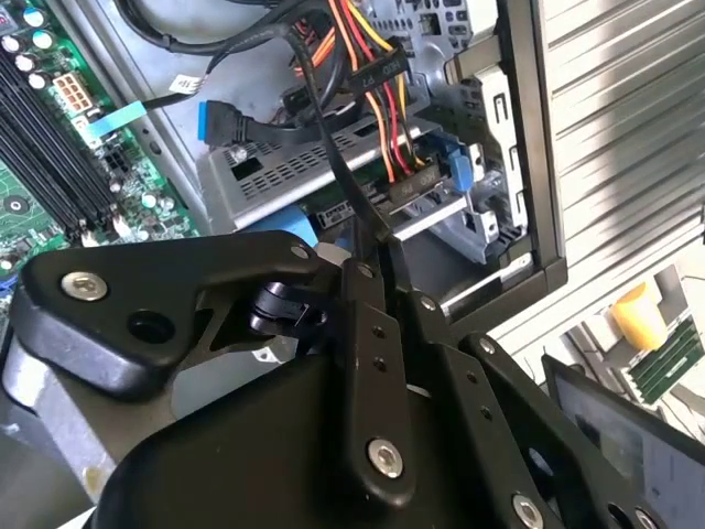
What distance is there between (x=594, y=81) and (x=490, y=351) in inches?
15.39

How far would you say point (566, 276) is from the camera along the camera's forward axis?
22.5cm

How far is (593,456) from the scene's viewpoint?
0.298 feet

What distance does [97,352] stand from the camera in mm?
63

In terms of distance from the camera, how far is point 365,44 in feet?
0.527

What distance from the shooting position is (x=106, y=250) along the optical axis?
0.079 meters

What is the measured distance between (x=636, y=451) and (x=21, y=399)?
638 mm

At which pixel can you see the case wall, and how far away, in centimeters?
(529,144), 18.3 centimeters

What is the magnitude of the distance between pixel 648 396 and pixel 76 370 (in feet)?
3.202

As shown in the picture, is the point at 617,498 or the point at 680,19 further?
the point at 680,19

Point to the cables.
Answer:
(380, 99)

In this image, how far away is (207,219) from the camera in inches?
12.35

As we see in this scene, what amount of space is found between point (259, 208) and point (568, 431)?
13.4cm

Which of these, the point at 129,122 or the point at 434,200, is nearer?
the point at 434,200

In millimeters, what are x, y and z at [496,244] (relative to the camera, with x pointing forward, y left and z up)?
(219, -73, 10)

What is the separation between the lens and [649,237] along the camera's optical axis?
531mm

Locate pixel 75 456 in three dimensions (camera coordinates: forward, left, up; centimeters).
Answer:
(6.2, 4.0, -2.8)

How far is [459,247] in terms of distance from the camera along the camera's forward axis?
0.244m

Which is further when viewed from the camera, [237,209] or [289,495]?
[237,209]
